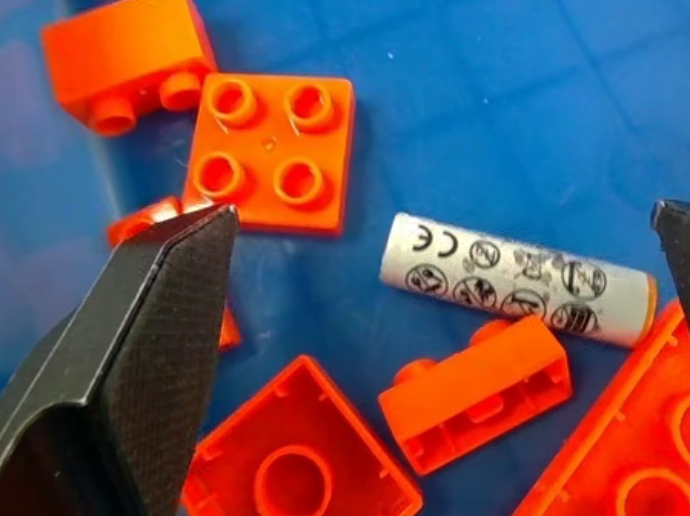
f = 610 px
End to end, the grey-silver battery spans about 5.0 cm.
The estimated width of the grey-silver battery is 1.4 cm.
